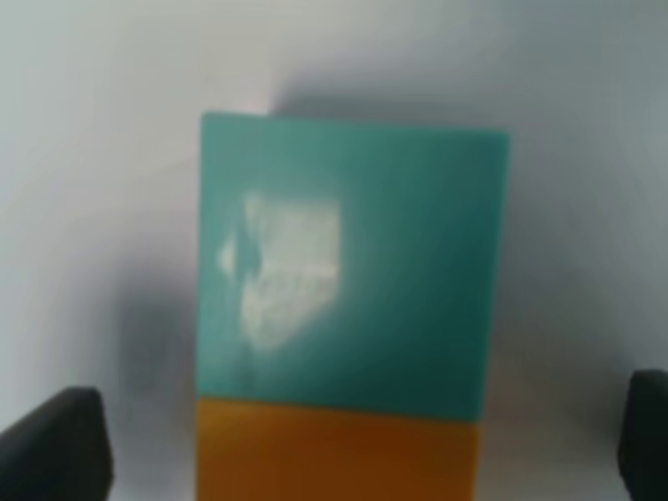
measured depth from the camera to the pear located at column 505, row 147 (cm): not in this picture
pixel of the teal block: column 355, row 251
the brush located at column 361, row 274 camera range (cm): no brush visible
